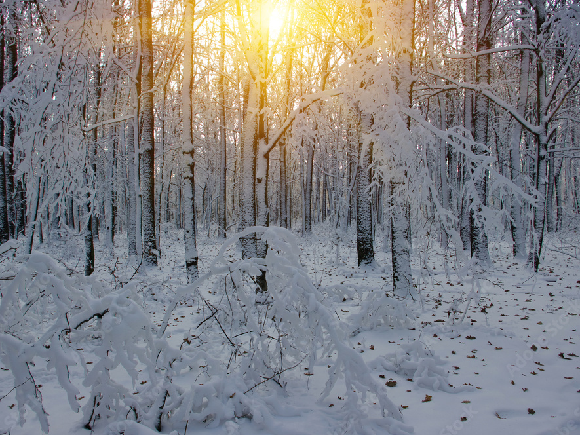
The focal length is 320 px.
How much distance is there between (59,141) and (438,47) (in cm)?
1329

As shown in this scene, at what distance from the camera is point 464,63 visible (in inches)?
438

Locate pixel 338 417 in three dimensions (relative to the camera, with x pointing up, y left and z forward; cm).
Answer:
(-185, -44, 301)

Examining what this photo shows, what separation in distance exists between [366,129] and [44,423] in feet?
27.3

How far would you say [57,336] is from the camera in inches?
92.2

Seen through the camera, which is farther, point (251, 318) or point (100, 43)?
point (100, 43)

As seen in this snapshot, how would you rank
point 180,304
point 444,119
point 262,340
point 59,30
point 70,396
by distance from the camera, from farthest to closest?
1. point 444,119
2. point 180,304
3. point 59,30
4. point 262,340
5. point 70,396

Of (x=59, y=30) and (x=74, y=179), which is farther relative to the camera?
(x=74, y=179)

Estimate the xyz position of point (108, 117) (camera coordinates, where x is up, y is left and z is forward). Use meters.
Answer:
(4.43, 8.05, 13.89)

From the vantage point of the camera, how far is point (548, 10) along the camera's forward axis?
33.2ft

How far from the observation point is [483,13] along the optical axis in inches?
371

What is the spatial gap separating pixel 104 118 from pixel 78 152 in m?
11.5

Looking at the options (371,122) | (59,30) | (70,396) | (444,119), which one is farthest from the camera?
(444,119)

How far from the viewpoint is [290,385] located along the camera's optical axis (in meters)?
3.65

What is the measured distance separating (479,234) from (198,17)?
9661 mm

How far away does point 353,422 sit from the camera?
275 cm

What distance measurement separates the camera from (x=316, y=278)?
9.13 metres

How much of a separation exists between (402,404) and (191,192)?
6.32 m

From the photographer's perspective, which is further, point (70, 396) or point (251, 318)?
point (251, 318)

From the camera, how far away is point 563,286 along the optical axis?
7.19 metres

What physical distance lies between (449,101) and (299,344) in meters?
20.9

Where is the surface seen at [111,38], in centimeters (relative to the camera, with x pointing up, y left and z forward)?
(256, 255, 447)

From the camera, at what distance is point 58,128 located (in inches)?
179
